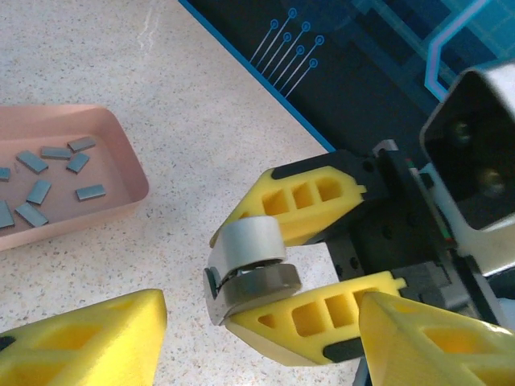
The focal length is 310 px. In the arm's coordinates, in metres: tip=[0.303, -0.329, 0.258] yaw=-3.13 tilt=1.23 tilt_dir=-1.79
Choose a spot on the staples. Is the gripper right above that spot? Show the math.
Staples: at (39, 192)
Spot straight below the gripper: (257, 309)
Error right in the image ≈ -0.112 m
Error up in the image ≈ 0.159 m
Image right, in the arm's axes = (cos(yaw), sin(yaw)) = (cos(-3.13), sin(-3.13)) = (-1.000, -0.012)
Image up, in the arm's axes = (-sin(yaw), cos(yaw)) = (0.012, -1.000)
Move = error right × image right + error up × image up = -0.112 × (-1.000, -0.012) + 0.159 × (0.012, -1.000) = (0.114, -0.158) m
Target = tip + move = (0.303, -0.329) + (0.114, -0.158) = (0.417, -0.487) m
Distance to move = √(0.114² + (-0.158)²) = 0.195 m
Lined up (within 0.02 m)? 0.195 ≥ 0.02, so no
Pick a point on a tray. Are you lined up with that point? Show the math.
Tray: at (129, 161)
Spot straight below the gripper: (257, 309)
Error right in the image ≈ -0.046 m
Error up in the image ≈ 0.213 m
Image right, in the arm's axes = (cos(yaw), sin(yaw)) = (cos(-3.13), sin(-3.13)) = (-1.000, -0.012)
Image up, in the arm's axes = (-sin(yaw), cos(yaw)) = (0.012, -1.000)
Move = error right × image right + error up × image up = -0.046 × (-1.000, -0.012) + 0.213 × (0.012, -1.000) = (0.049, -0.212) m
Target = tip + move = (0.303, -0.329) + (0.049, -0.212) = (0.352, -0.541) m
Distance to move = √(0.049² + (-0.212)²) = 0.218 m
Lined up (within 0.02 m)? 0.218 ≥ 0.02, so no
